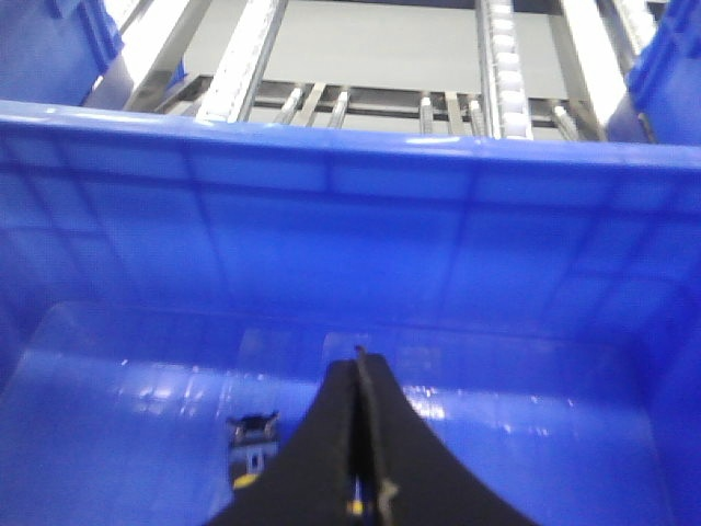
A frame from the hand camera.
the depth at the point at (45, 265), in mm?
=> 346 mm
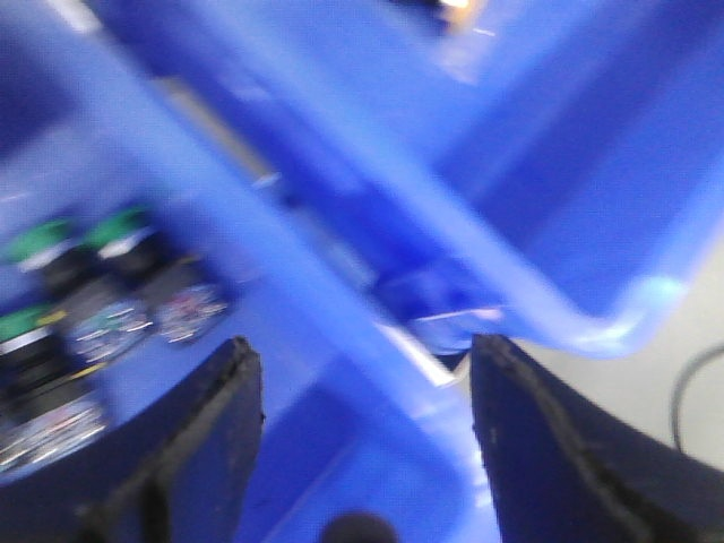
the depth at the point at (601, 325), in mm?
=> 204 mm
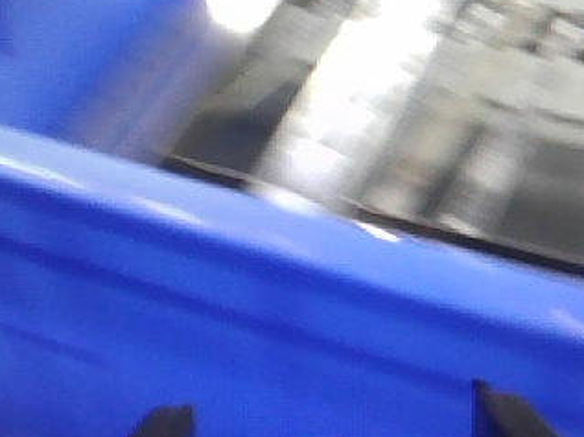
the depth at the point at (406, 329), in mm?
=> 209 mm
